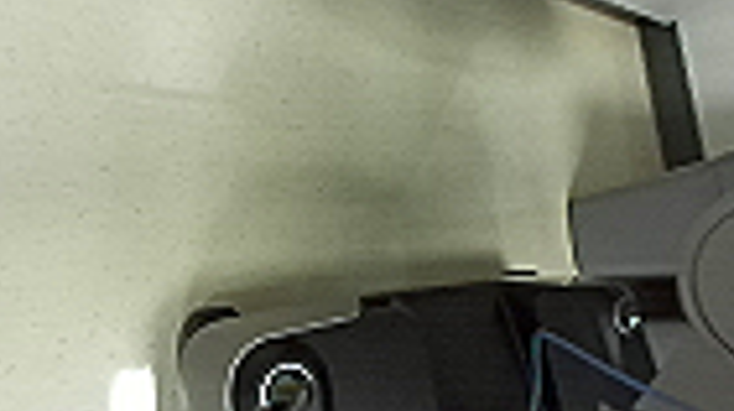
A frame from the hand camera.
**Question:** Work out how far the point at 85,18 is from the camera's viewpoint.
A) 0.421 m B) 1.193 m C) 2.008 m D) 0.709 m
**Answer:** D) 0.709 m

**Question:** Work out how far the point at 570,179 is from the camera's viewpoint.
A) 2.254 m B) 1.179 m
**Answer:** B) 1.179 m

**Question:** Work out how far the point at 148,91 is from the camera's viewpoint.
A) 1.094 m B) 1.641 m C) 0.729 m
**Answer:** C) 0.729 m

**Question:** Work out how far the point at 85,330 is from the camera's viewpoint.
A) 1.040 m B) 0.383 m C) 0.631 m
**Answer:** C) 0.631 m

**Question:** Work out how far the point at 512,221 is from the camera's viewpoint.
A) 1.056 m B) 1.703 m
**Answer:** A) 1.056 m

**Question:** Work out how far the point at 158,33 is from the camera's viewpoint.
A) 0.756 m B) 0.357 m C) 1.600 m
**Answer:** A) 0.756 m

